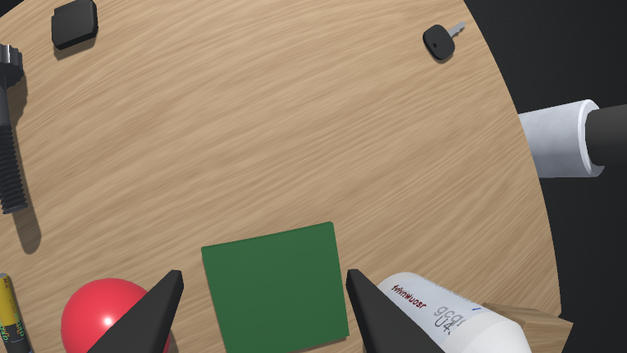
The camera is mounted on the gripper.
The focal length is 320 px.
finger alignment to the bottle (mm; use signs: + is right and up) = [96, -45]
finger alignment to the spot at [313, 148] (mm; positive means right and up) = [31, 17]
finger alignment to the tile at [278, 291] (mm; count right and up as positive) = [7, -65]
